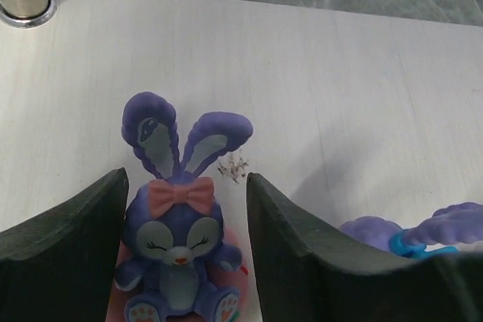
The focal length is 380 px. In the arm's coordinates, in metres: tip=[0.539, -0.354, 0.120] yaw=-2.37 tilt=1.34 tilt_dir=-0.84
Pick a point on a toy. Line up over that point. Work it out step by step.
Toy: at (468, 222)
Going straight down, the gripper lands at: (185, 180)
Gap right in the image ≈ 0.070 m
Gap up in the image ≈ -0.026 m
Image right, in the arm's axes = (cos(yaw), sin(yaw)) = (cos(-2.37), sin(-2.37)) = (-0.717, -0.697)
Image up, in the arm's axes = (-sin(yaw), cos(yaw)) = (0.697, -0.717)
Move = gap right · image right + gap up · image up = 0.070 · (-0.717, -0.697) + (-0.026) · (0.697, -0.717) = (-0.068, -0.030) m
Target = tip + move = (0.539, -0.354) + (-0.068, -0.030) = (0.471, -0.384) m
Length of the move = √((-0.068)² + (-0.030)²) = 0.074 m
Lined up to begin with (within 0.02 m)? 0.074 ≥ 0.02, so no
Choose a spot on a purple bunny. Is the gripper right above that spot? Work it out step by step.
Purple bunny: at (173, 234)
Going straight down, the gripper lands at: (185, 180)
Gap right in the image ≈ -0.006 m
Gap up in the image ≈ -0.025 m
Image right, in the arm's axes = (cos(yaw), sin(yaw)) = (cos(-2.37), sin(-2.37)) = (-0.717, -0.697)
Image up, in the arm's axes = (-sin(yaw), cos(yaw)) = (0.697, -0.717)
Move = gap right · image right + gap up · image up = -0.006 · (-0.717, -0.697) + (-0.025) · (0.697, -0.717) = (-0.013, 0.022) m
Target = tip + move = (0.539, -0.354) + (-0.013, 0.022) = (0.526, -0.332) m
Length of the move = √((-0.013)² + 0.022²) = 0.026 m
Lined up (within 0.02 m)? 0.026 ≥ 0.02, so no
